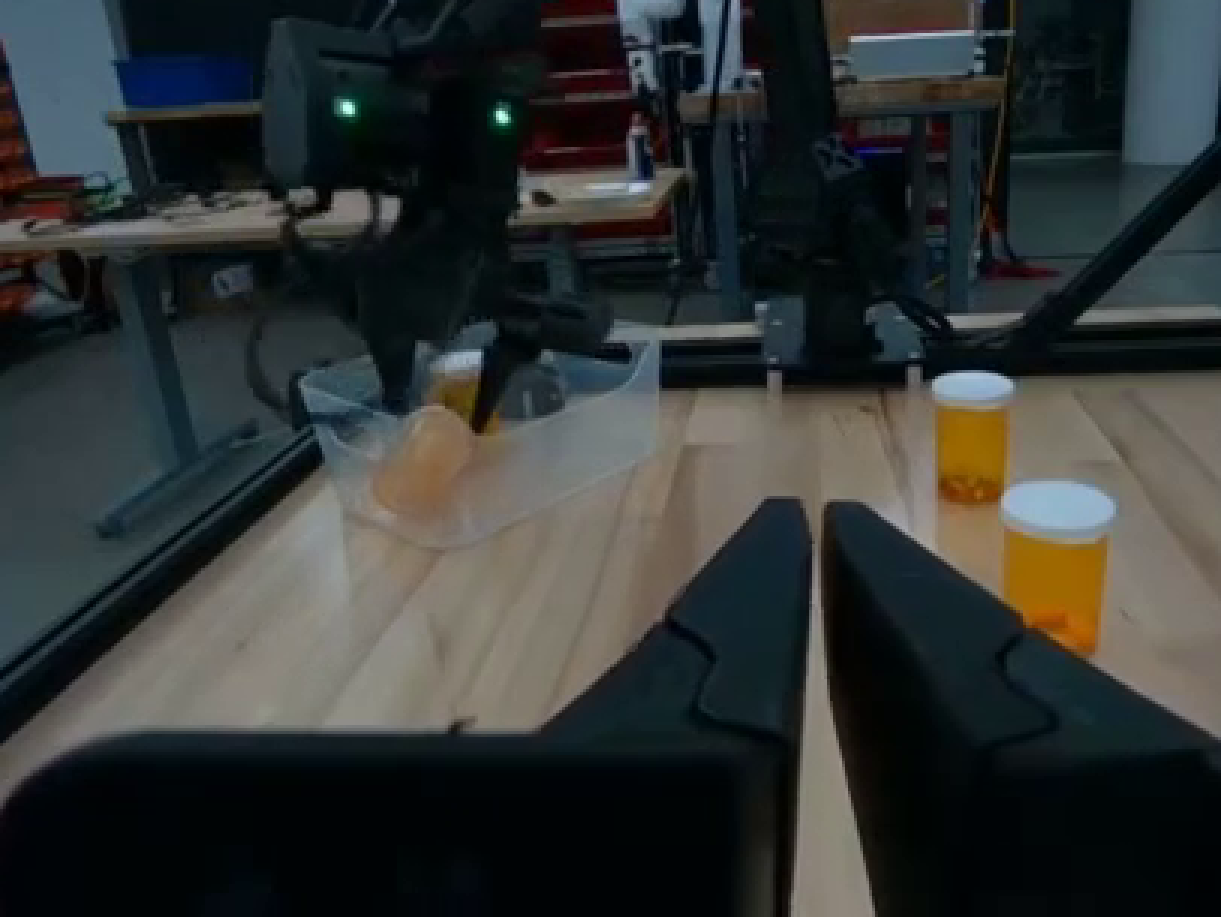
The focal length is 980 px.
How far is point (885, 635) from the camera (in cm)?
7.8
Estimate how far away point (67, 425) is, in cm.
348.1
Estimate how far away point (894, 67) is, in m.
2.46
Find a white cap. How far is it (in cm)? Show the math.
Pixel: (1051, 509)
Opposite edges: (1002, 512), (1114, 512)
Size in the image = 1114 - 1002 = 112 px
Actual size ≈ 4.5 cm
Depth = focal length · actual size / size in the image = 980 · 4.5 / 112 = 39.4 cm
